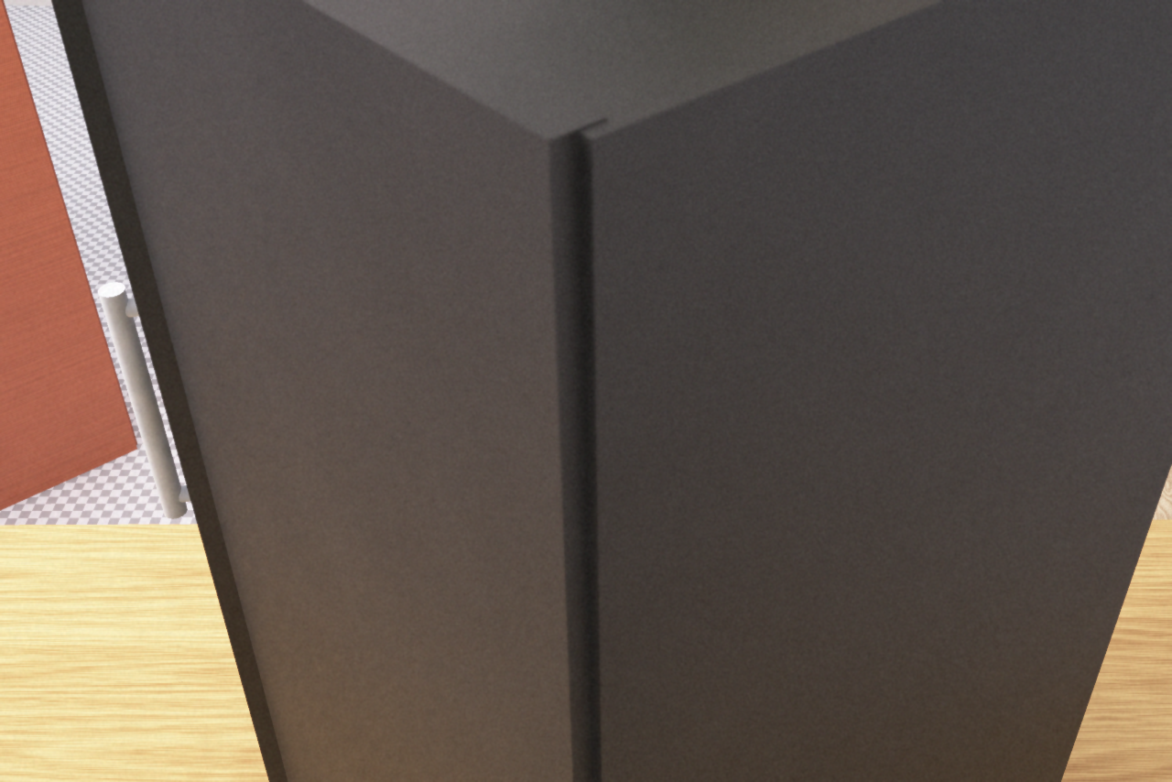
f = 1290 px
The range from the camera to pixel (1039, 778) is 0.572 metres.
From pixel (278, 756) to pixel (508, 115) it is 0.439 metres.
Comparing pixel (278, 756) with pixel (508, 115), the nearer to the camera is pixel (508, 115).
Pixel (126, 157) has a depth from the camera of 0.387 metres.
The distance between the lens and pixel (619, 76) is 0.224 metres.
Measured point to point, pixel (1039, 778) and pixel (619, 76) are 0.458 metres apart.
